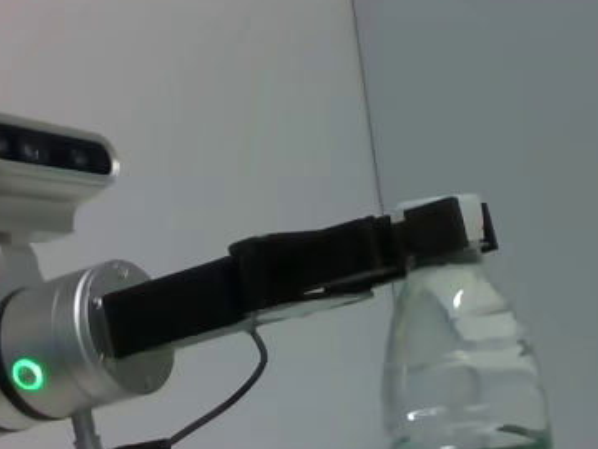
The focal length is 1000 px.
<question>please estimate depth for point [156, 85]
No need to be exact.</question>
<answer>~881 mm</answer>
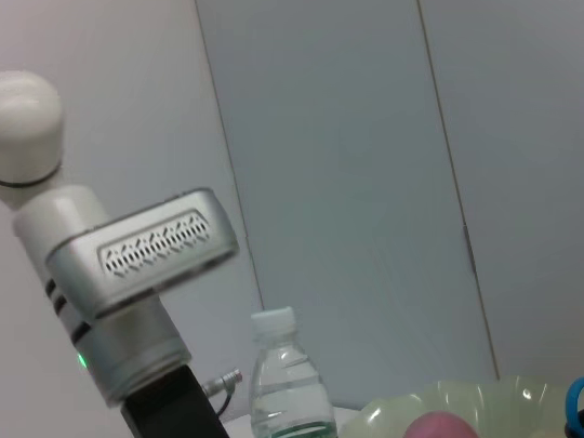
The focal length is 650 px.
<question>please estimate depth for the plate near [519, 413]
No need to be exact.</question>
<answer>~604 mm</answer>
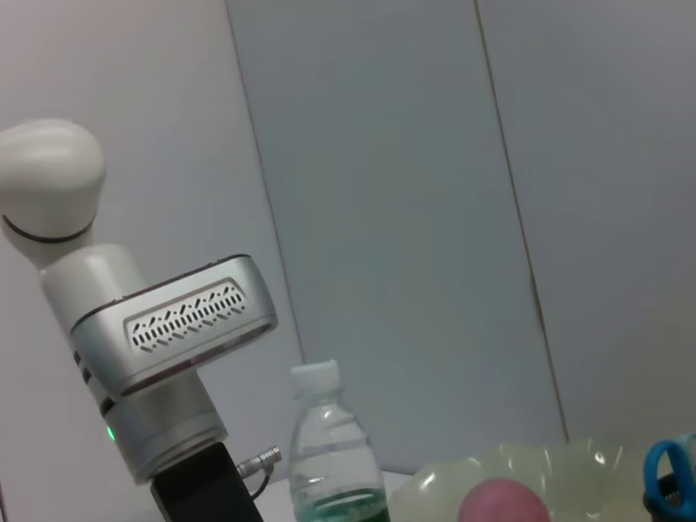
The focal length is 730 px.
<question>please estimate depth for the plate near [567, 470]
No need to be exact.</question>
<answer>~621 mm</answer>
